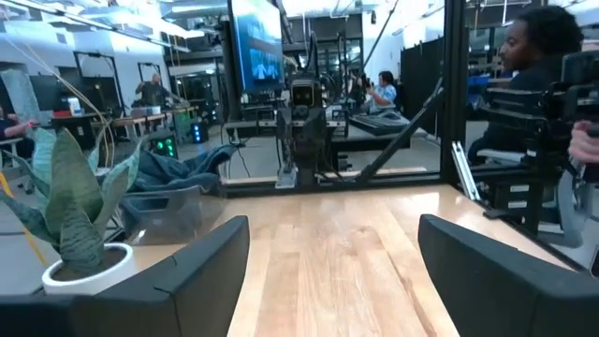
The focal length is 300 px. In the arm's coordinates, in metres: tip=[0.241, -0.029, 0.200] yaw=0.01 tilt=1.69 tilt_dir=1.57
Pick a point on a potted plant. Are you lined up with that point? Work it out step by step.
Potted plant: at (67, 221)
Spot straight below the gripper: below the image
Error right in the image ≈ -0.265 m
Error up in the image ≈ 0.199 m
Image right, in the arm's axes = (cos(yaw), sin(yaw)) = (cos(0.01), sin(0.01)) = (1.000, 0.010)
Image up, in the arm's axes = (-sin(yaw), cos(yaw)) = (-0.010, 1.000)
Move = error right · image right + error up · image up = -0.265 · (1.000, 0.010) + 0.199 · (-0.010, 1.000) = (-0.267, 0.196) m
Goal = tip + move = (0.241, -0.029) + (-0.267, 0.196) = (-0.026, 0.167) m
Distance to move = √((-0.267)² + 0.196²) = 0.331 m
Lined up (within 0.02 m)? 0.331 ≥ 0.02, so no
